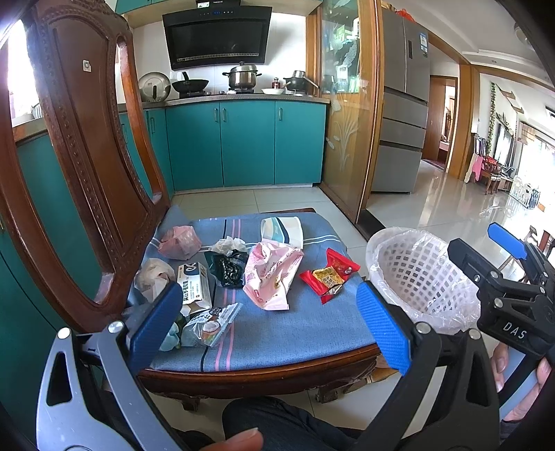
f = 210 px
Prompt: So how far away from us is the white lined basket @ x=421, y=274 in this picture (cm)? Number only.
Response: 43.2

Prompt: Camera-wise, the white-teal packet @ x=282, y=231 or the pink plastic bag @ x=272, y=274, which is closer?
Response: pink plastic bag

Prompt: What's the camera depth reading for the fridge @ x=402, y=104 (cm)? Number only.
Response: 137.7

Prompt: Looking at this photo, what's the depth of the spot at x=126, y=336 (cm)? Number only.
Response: 6.0

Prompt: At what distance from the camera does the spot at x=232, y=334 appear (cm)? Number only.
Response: 27.8

